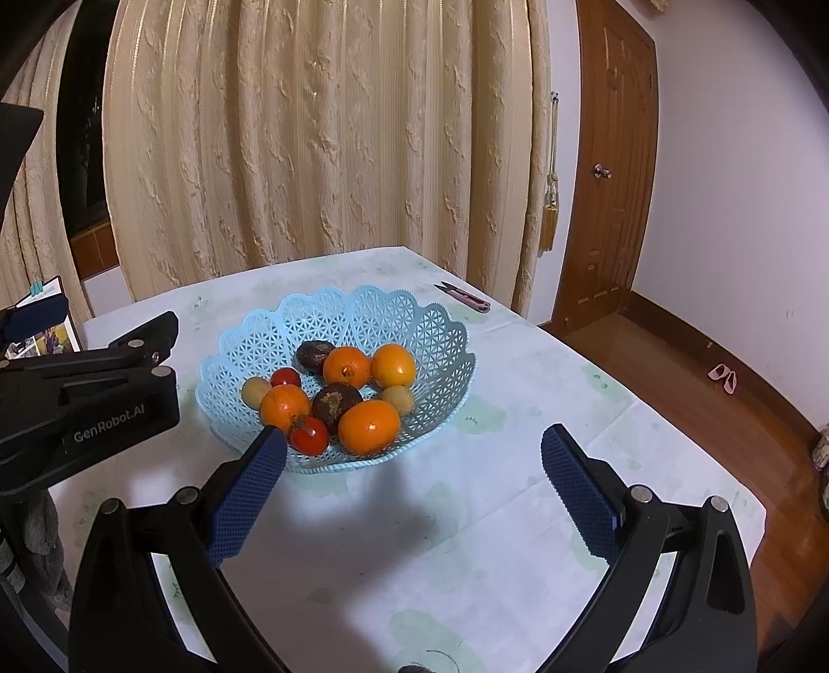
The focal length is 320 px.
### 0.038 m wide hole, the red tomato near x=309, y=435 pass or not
Yes

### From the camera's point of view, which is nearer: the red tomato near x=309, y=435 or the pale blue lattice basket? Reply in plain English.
Going with the red tomato.

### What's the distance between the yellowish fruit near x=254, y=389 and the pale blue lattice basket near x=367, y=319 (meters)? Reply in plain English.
It's about 0.137 m.

